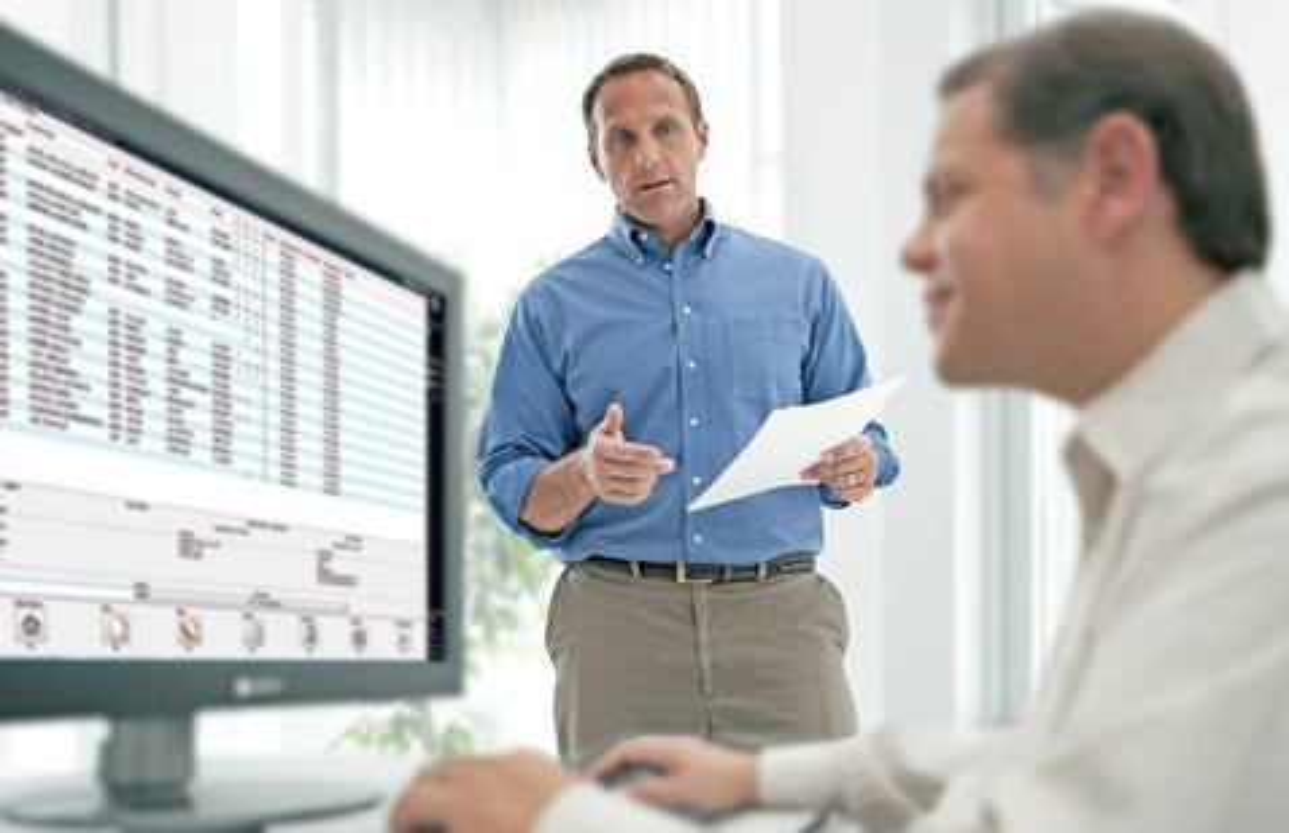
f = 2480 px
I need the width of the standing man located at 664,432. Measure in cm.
The standing man located at 664,432: about 58.1 cm.

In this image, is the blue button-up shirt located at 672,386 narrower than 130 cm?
yes

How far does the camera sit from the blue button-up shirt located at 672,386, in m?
3.616 m or so.

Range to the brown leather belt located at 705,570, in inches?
It's roughly 138.9 in from the lens.

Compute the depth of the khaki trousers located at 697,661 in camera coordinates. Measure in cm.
Maybe 351.6 cm.

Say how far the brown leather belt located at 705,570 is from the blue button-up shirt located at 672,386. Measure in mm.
280 mm or so.

